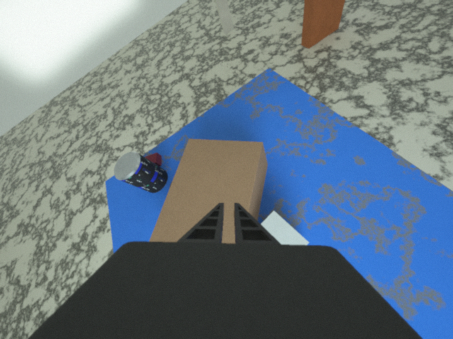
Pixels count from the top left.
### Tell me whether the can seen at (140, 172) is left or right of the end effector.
It's left for the can seen at (140, 172).

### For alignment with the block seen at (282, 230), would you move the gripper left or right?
The answer is right.

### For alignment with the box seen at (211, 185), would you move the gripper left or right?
From what I can see, left.

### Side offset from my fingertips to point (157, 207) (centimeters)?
About 19.1cm to the left.

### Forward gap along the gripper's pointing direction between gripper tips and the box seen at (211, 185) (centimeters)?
Close to 13.8cm.

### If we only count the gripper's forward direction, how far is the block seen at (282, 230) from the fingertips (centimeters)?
It's 8.2cm.

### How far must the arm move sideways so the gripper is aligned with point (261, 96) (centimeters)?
Probably 9.2cm to the right.

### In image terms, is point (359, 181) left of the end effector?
no

